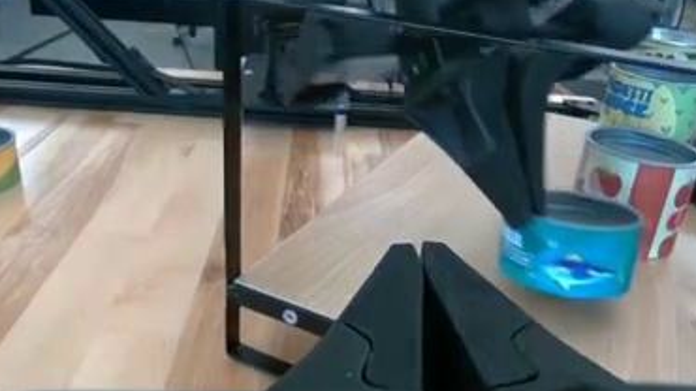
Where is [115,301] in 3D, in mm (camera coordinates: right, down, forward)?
(-132, 60, 349)

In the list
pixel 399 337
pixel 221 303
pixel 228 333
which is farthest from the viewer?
pixel 221 303

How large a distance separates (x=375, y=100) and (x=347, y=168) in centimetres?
15.6

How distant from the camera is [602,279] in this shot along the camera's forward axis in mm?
278

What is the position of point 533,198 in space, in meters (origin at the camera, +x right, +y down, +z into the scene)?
(0.084, 0.001, 0.272)

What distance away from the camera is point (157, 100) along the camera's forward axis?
634mm

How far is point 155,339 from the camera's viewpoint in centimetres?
32.4

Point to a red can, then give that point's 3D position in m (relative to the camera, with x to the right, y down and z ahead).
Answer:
[651,185], at (0.167, -0.006, 0.329)

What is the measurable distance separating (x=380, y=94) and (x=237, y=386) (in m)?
0.456

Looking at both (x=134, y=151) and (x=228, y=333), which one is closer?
(x=228, y=333)

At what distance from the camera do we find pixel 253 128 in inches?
24.41

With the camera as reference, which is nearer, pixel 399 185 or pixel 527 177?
pixel 527 177

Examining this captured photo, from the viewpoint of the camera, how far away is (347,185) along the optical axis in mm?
517

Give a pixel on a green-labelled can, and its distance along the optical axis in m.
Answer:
[661,100], 0.388 m

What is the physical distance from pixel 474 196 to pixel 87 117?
16.32 inches

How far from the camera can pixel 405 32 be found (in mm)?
260

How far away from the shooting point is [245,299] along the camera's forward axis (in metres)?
0.296

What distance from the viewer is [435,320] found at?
0.266 ft

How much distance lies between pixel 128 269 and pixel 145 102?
11.90 inches
